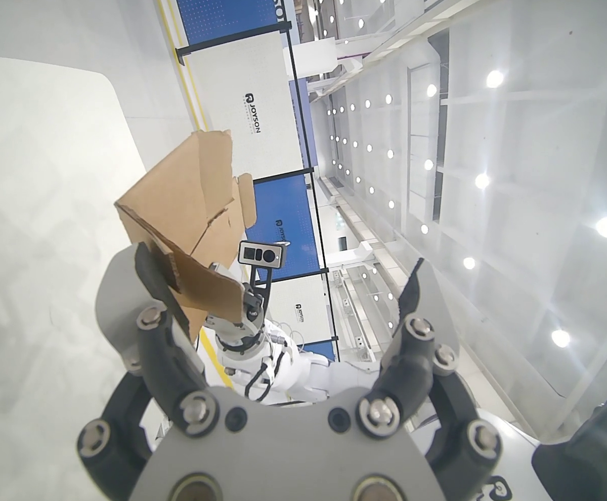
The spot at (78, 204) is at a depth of 33 centimeters.
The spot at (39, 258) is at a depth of 26 centimeters.
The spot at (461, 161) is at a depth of 419 centimeters.
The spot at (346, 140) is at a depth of 693 centimeters.
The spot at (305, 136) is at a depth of 284 centimeters.
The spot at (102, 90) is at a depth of 40 centimeters.
